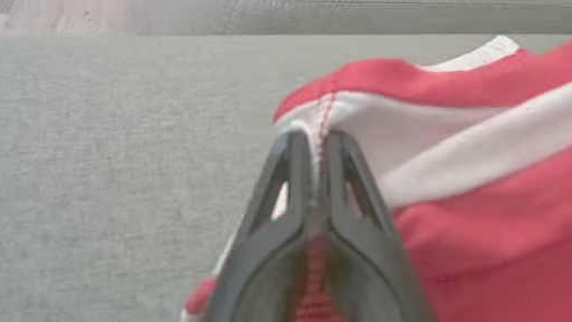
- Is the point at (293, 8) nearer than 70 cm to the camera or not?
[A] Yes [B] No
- [A]
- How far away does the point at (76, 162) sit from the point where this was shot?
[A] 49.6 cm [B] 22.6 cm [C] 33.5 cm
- [B]
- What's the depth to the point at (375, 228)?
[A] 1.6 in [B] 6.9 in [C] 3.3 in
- [C]
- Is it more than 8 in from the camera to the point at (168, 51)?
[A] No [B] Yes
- [B]
